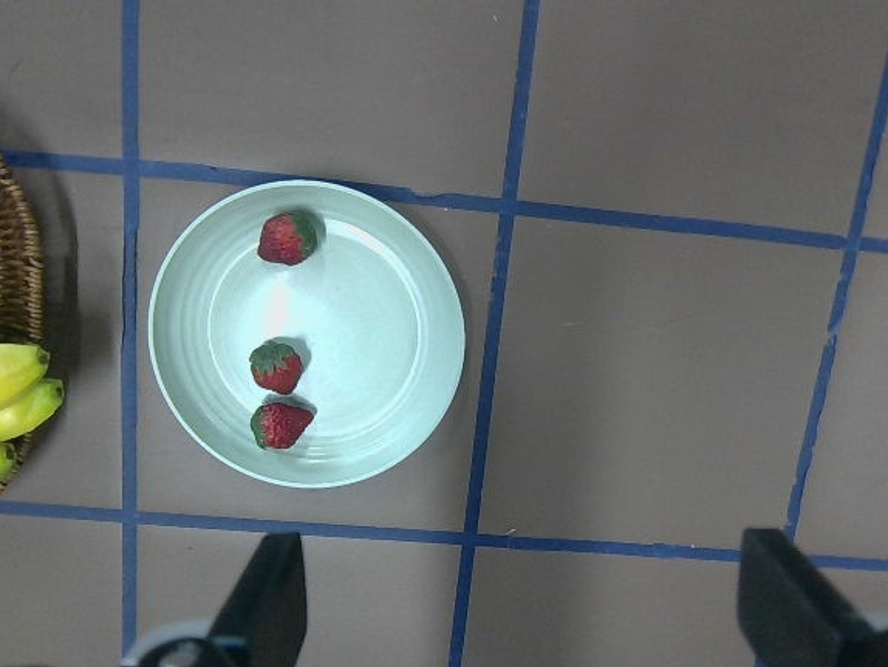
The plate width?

Best guess: 19.8 centimeters.

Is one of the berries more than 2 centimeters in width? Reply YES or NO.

YES

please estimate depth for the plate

Approximately 47.6 centimeters.

